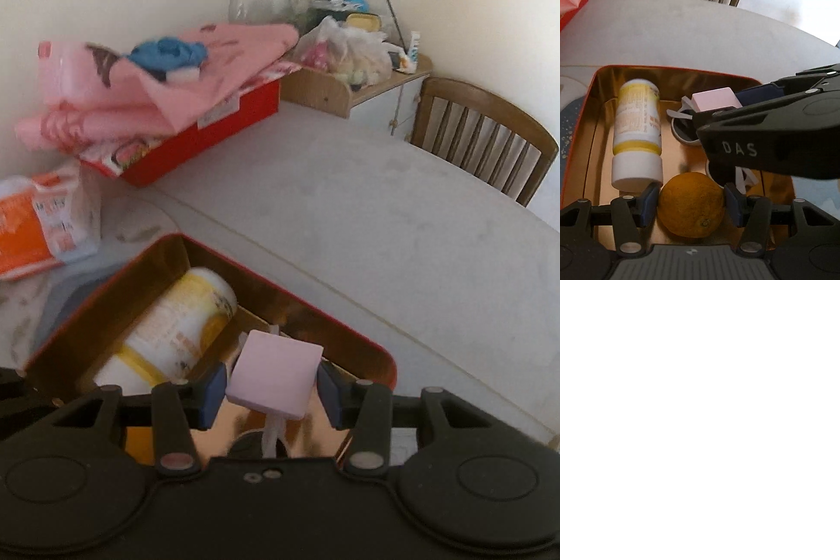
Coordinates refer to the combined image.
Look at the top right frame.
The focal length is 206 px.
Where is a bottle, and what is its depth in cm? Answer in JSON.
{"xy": [637, 131], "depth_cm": 17.1}
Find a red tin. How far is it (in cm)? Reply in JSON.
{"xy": [578, 145], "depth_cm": 15.4}
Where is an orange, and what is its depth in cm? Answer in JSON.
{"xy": [691, 204], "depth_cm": 12.9}
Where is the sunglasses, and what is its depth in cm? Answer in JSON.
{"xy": [682, 127], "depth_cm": 22.8}
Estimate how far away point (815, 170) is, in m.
0.061
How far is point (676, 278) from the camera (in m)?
0.046
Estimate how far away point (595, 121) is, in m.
0.200
